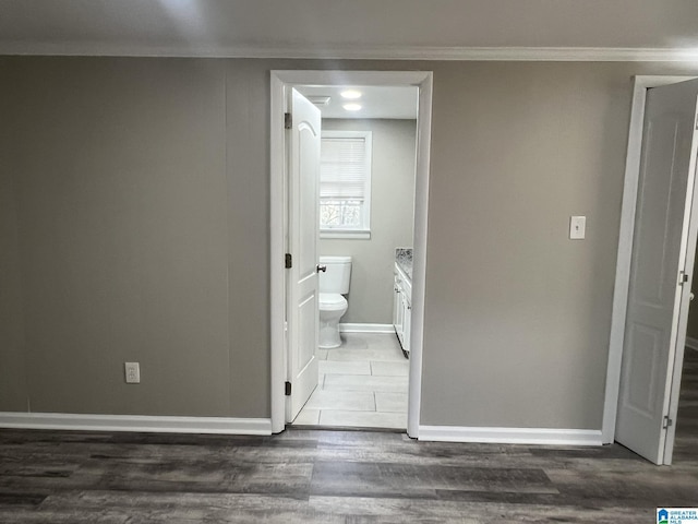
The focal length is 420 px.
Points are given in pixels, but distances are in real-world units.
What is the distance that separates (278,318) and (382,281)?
224 cm

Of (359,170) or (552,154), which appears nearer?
(552,154)

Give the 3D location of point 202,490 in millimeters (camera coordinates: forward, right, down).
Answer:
(2020, -701, 1092)

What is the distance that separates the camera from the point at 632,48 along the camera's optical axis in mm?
2188

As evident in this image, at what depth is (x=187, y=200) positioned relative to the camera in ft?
7.85

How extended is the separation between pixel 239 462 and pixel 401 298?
217 cm

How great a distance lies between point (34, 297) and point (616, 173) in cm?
336

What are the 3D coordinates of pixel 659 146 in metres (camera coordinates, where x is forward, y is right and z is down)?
(2.21, 1.62, -0.60)

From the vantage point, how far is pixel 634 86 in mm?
2248

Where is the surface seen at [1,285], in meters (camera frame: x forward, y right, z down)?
(2.45, -2.02, 0.14)

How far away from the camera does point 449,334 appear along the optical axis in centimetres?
243

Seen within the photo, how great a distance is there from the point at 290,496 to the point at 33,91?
2539mm

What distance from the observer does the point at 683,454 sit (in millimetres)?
2389

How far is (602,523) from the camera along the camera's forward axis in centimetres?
185

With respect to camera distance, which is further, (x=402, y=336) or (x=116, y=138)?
(x=402, y=336)

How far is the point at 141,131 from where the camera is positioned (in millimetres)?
2354

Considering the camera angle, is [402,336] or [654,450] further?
[402,336]

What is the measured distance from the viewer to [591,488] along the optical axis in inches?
81.8

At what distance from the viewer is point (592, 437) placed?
8.04 ft

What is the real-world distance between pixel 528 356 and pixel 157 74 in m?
2.61

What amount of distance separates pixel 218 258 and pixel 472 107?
164 cm
